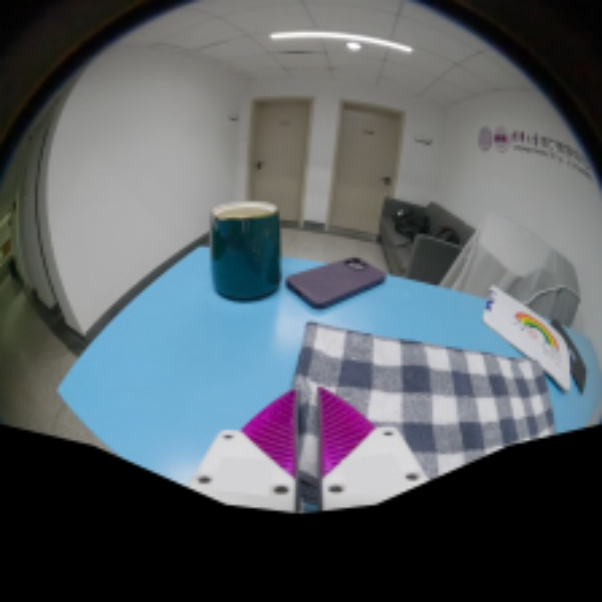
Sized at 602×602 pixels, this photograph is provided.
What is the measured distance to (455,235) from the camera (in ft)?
5.880

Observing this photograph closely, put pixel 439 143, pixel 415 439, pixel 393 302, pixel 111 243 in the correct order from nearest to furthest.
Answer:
pixel 415 439
pixel 393 302
pixel 111 243
pixel 439 143

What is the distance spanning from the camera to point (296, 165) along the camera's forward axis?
3.164 m

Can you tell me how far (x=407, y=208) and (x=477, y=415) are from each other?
333.6 centimetres

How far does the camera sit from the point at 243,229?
256 millimetres

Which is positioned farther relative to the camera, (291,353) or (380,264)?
(380,264)

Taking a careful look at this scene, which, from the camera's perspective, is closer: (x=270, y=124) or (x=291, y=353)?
(x=291, y=353)

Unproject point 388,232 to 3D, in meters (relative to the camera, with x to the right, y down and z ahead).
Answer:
(0.965, -0.755, 2.420)

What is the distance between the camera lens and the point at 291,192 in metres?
3.401

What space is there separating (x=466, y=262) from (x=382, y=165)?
8.551ft

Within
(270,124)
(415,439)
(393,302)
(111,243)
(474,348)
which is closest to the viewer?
(415,439)

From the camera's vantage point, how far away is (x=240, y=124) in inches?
109.25

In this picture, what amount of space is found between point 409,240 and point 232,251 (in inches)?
95.06

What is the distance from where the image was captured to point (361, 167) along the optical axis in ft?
9.797

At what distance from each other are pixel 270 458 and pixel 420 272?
1.773 meters

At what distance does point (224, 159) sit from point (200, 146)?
651 millimetres

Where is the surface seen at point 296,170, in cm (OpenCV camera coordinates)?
(-6.9, -198.1, 321.2)

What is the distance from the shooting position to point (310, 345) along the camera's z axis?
227 millimetres

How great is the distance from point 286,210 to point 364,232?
4.191 ft

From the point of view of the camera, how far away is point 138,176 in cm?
140.6

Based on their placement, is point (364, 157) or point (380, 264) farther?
point (364, 157)

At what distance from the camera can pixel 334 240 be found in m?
3.182

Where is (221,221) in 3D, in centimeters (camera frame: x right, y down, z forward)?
(-9.3, -9.2, 25.3)
